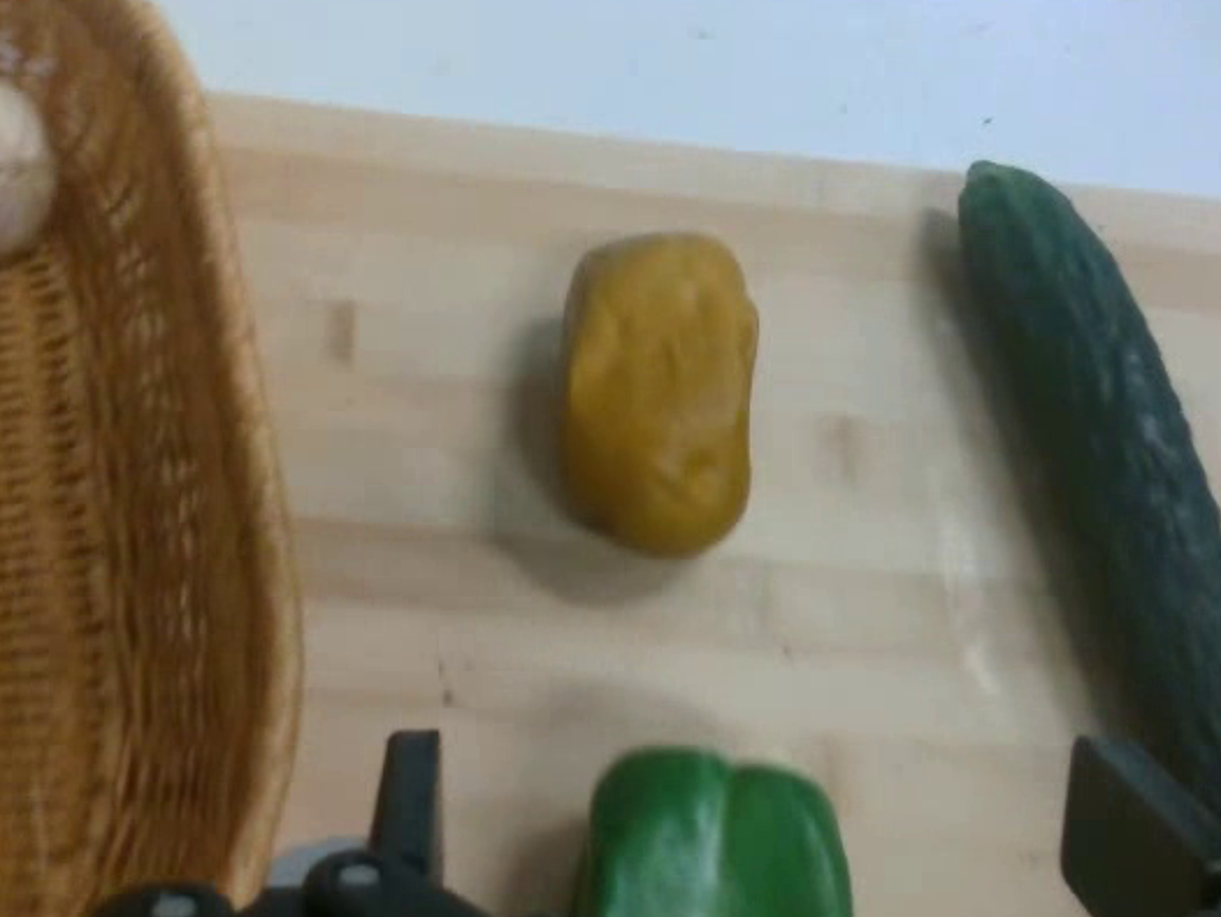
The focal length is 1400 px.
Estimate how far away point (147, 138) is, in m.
0.359
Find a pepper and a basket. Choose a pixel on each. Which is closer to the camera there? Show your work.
Pepper: at (723, 867), depth ≈ 33.5 cm
Basket: at (52, 665), depth ≈ 37.4 cm
Compare the depths: 33.5 < 37.4
Answer: pepper
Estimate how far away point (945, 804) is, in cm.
39.7
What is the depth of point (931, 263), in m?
0.461
